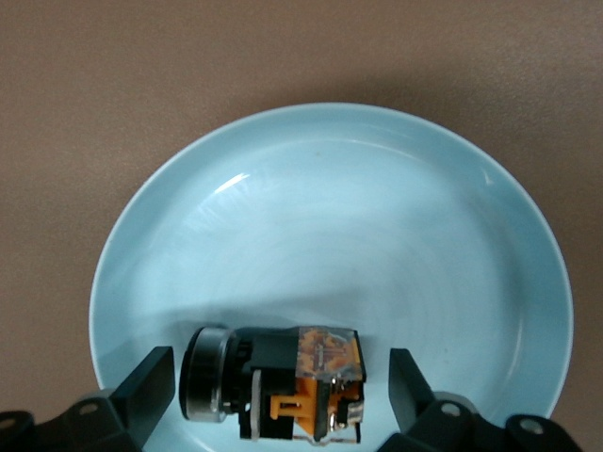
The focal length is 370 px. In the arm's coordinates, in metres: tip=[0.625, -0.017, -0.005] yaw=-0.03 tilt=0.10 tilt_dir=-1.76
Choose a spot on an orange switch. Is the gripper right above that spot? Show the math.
Orange switch: at (283, 385)
Spot straight below the gripper: (281, 367)
Error right in the image ≈ 0.004 m
Error up in the image ≈ 0.014 m (measured parallel to the ground, though from here the point appears below the landing spot)
Image right, in the arm's axes = (cos(yaw), sin(yaw)) = (cos(-0.03), sin(-0.03)) = (1.000, -0.030)
Image up, in the arm's axes = (-sin(yaw), cos(yaw)) = (0.030, 1.000)
Move = error right × image right + error up × image up = 0.004 × (1.000, -0.030) + 0.014 × (0.030, 1.000) = (0.004, 0.014) m
New position = tip + move = (0.625, -0.017) + (0.004, 0.014) = (0.629, -0.003) m
Distance to move = √(0.004² + 0.014²) = 0.015 m
Lined up (within 0.02 m)? 0.015 < 0.02, so yes
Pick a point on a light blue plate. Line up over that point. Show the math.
Light blue plate: at (377, 226)
Spot straight below the gripper: (281, 367)
Error right in the image ≈ 0.041 m
Error up in the image ≈ 0.065 m
Image right, in the arm's axes = (cos(yaw), sin(yaw)) = (cos(-0.03), sin(-0.03)) = (1.000, -0.030)
Image up, in the arm's axes = (-sin(yaw), cos(yaw)) = (0.030, 1.000)
Move = error right × image right + error up × image up = 0.041 × (1.000, -0.030) + 0.065 × (0.030, 1.000) = (0.043, 0.064) m
New position = tip + move = (0.625, -0.017) + (0.043, 0.064) = (0.668, 0.047) m
Distance to move = √(0.043² + 0.064²) = 0.077 m
Lined up to begin with (within 0.02 m)? 0.077 ≥ 0.02, so no
